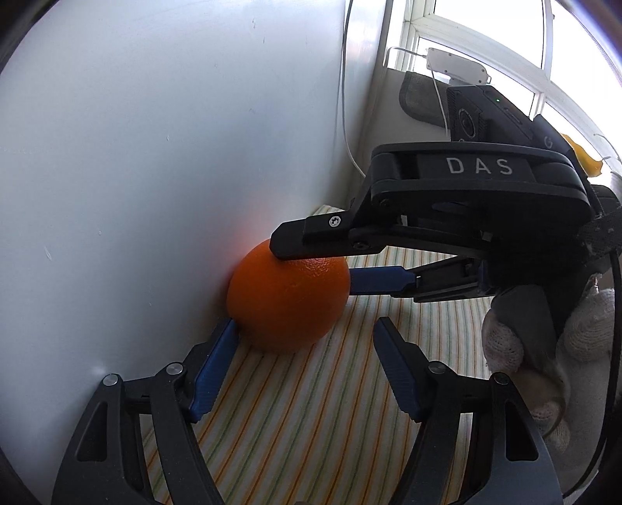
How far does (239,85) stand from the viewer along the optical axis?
8.8 centimetres

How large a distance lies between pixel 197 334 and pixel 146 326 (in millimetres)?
49

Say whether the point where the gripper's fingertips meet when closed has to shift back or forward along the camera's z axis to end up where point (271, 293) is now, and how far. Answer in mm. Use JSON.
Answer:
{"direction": "back", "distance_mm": 21}

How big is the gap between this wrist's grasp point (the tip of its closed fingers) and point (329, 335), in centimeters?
3.0

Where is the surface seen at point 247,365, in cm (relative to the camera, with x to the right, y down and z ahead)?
(-3.5, 6.2, 12.7)

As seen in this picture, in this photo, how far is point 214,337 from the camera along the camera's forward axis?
0.093 meters

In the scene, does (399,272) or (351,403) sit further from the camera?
(399,272)

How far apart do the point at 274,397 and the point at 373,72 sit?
0.435m

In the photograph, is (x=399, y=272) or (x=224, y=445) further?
(x=399, y=272)

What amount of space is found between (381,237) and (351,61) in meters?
0.244

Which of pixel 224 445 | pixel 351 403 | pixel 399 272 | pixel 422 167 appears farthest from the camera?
pixel 399 272

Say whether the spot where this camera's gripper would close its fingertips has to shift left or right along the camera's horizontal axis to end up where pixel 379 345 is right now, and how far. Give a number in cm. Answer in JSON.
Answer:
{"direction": "right", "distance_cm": 3.4}

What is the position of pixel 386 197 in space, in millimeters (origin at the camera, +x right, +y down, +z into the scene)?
(24, -18, 68)

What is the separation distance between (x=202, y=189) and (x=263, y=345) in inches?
3.29

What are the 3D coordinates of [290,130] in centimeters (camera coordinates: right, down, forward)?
(-1.1, -8.9, 15.0)

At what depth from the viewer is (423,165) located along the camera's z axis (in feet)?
0.211

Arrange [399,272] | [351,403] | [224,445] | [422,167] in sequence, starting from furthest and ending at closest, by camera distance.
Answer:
[399,272]
[351,403]
[224,445]
[422,167]

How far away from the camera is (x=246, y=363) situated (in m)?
0.128

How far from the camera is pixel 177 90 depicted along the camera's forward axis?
0.060 meters

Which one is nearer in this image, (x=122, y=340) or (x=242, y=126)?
(x=122, y=340)

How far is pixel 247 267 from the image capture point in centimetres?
11.8

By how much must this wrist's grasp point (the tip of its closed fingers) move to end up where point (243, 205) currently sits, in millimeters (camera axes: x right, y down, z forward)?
(-37, -66, 5)

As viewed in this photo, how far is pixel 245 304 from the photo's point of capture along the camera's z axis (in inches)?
4.40

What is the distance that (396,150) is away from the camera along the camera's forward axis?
6.8cm

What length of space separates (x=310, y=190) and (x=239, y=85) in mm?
152

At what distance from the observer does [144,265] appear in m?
0.080

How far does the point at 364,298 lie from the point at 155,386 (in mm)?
150
